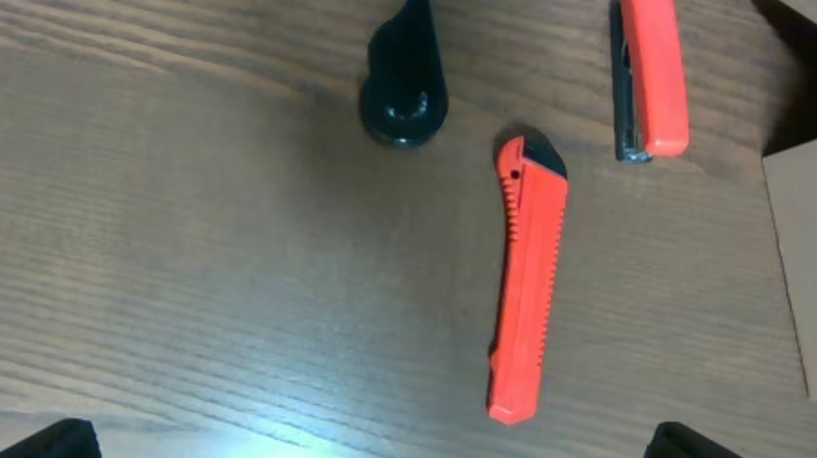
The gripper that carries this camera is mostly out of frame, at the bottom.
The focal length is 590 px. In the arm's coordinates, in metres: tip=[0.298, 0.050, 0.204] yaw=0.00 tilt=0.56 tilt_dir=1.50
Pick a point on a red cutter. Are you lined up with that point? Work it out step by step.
Red cutter: pixel (533, 172)
Spot straight below the gripper: (345, 352)
Gap right in the image ≈ 0.096 m
Gap up in the image ≈ 0.094 m
Image right, in the arm's axes = (cos(yaw), sin(yaw)) = (cos(0.00), sin(0.00)) = (1.000, 0.000)
Image up, in the arm's axes = (-sin(yaw), cos(yaw)) = (0.000, 1.000)
Move = gap right × image right + gap up × image up = 0.096 × (1.000, 0.000) + 0.094 × (0.000, 1.000) = (0.096, 0.094) m
New position = tip + move = (0.298, 0.050) + (0.096, 0.094) = (0.394, 0.144) m
Length of the move = √(0.096² + 0.094²) = 0.134 m
Lined up (within 0.02 m)? 0.134 ≥ 0.02, so no
